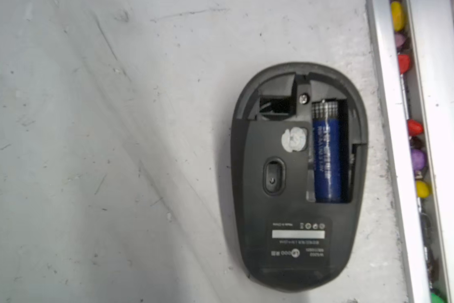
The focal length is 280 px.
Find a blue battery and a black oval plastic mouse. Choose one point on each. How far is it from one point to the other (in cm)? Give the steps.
Blue battery: at (326, 109), depth ~ 12.3 cm
Black oval plastic mouse: at (299, 134), depth ~ 11.9 cm
Difference across the image ~ 1.7 cm
Depth difference = 12.3 - 11.9 = 0.4 cm
Distance = sqrt(difference across the image**2 + depth difference**2) = sqrt(1.7**2 + 0.4**2) = 1.7 cm
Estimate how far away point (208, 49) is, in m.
0.149
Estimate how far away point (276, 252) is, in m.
0.126
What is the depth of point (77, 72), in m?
0.155
